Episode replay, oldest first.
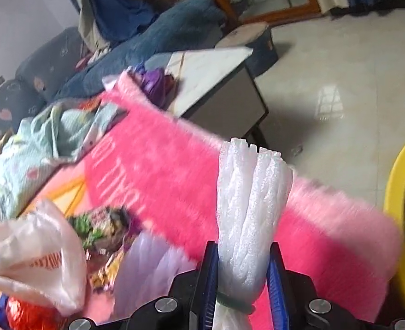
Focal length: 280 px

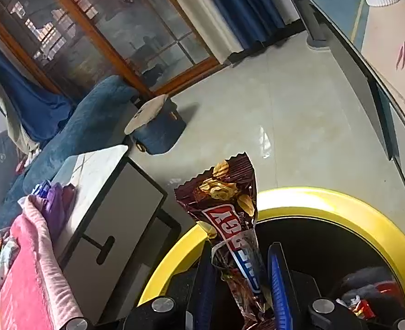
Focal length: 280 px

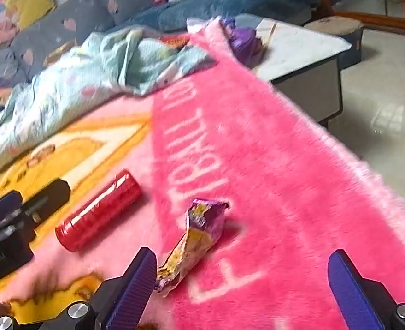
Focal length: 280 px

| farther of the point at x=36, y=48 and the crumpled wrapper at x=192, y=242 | the point at x=36, y=48 |
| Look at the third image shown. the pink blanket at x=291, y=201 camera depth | 20.7 cm |
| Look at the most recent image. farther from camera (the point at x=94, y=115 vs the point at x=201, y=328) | the point at x=94, y=115 |
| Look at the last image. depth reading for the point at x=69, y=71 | 52.2 cm |
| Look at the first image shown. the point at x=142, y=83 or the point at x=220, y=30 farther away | the point at x=220, y=30 |
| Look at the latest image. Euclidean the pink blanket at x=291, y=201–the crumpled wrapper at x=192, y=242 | 8.1 cm |
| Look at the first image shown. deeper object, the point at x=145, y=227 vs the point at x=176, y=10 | the point at x=176, y=10 |
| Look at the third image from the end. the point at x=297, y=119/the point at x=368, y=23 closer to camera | the point at x=297, y=119 |
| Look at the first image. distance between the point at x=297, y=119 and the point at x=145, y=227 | 101.2 cm |
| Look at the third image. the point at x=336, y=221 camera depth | 17.9 cm |
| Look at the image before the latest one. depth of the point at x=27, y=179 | 197.0 cm |
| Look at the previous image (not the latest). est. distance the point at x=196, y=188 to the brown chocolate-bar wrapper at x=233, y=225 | 2.0 cm |
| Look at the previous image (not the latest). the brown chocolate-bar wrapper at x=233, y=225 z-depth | 10.7 cm |
